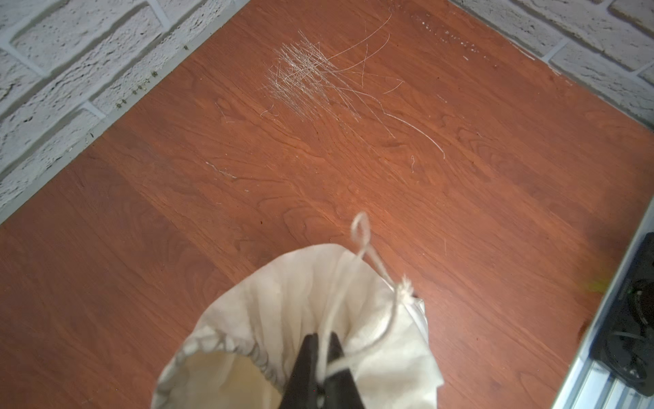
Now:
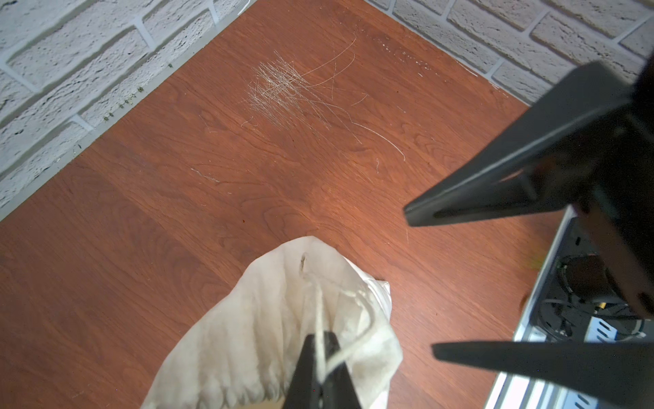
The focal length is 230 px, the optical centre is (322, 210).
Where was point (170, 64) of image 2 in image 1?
[185, 46]
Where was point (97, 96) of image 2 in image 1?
[109, 81]
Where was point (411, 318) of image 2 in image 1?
[447, 341]
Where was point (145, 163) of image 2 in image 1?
[158, 155]
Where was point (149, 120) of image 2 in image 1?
[163, 108]
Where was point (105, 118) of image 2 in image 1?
[118, 105]
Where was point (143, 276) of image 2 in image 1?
[154, 278]
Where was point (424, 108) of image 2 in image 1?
[469, 98]
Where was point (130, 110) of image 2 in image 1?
[143, 96]
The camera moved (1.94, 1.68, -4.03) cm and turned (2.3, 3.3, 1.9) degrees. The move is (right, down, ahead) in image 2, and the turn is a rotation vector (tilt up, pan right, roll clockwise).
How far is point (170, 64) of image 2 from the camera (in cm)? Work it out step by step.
In image 1: (185, 46)
Lens distortion: small, but non-square pixels can throw off triangulation
Depth by eye ≈ 44.9 cm
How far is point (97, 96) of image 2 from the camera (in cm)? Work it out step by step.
In image 1: (109, 81)
Lens distortion: small, but non-square pixels can throw off triangulation
Depth by eye ≈ 38.6 cm
